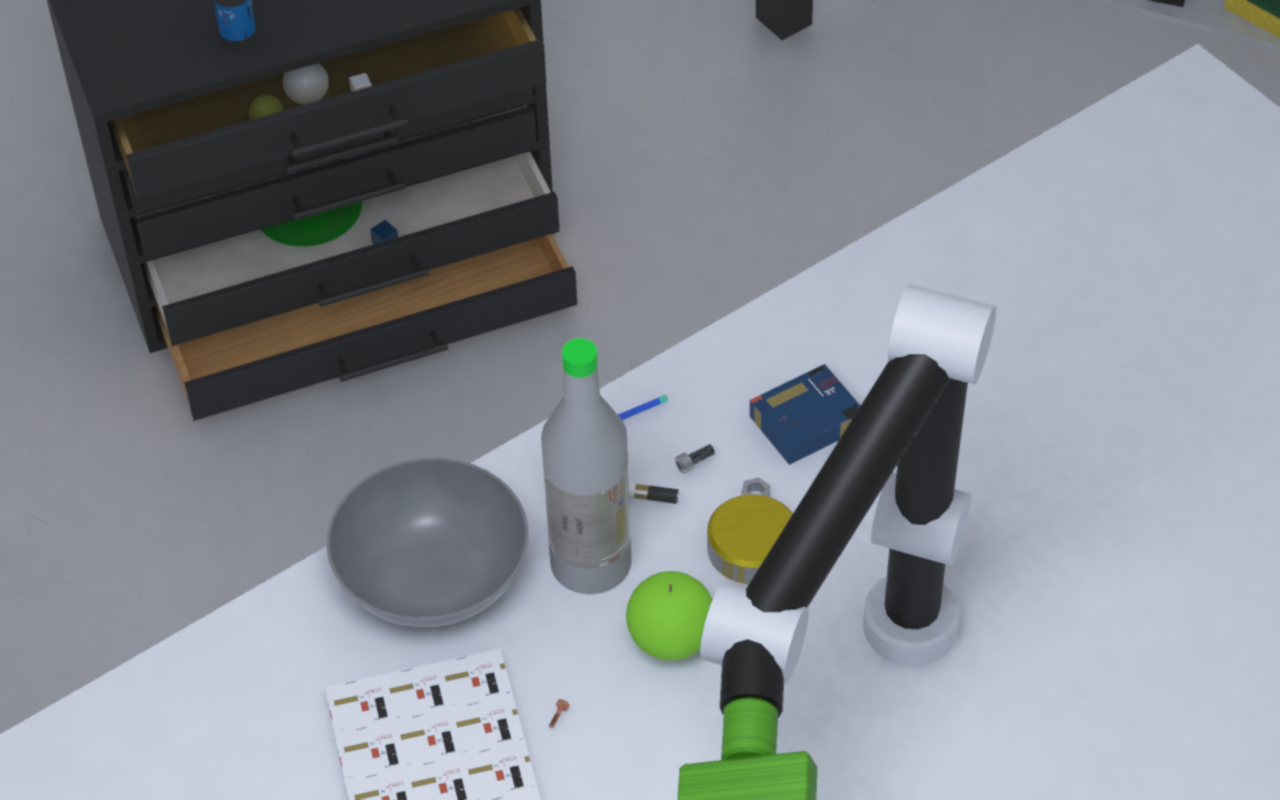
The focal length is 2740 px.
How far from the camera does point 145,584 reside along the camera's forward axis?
3403 millimetres

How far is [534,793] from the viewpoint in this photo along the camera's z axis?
7.807 ft

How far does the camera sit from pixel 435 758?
2404mm

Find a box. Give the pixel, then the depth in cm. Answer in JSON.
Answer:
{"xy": [804, 413], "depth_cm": 263.4}

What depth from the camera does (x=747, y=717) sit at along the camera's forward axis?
2.153 meters

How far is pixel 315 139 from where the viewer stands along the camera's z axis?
3.370 meters

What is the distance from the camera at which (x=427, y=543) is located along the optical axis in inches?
101.23

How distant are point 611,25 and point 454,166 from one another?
0.552 m

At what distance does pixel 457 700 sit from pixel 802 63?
1756 millimetres

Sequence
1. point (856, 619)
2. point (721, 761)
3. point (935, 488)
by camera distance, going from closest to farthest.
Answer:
1. point (721, 761)
2. point (935, 488)
3. point (856, 619)

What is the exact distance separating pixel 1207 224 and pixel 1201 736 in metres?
0.625

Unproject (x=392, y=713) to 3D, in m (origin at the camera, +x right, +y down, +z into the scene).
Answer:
(-0.220, 0.278, 2.435)

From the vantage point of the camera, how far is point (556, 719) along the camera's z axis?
8.006 ft

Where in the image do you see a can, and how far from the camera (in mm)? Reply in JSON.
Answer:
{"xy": [744, 534], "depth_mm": 2533}

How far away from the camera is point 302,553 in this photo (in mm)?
3429

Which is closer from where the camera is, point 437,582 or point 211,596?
point 437,582

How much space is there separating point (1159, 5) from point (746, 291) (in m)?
0.826

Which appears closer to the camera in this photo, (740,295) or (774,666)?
(774,666)

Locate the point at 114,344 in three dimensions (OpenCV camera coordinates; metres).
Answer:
(-0.701, -0.074, 3.656)
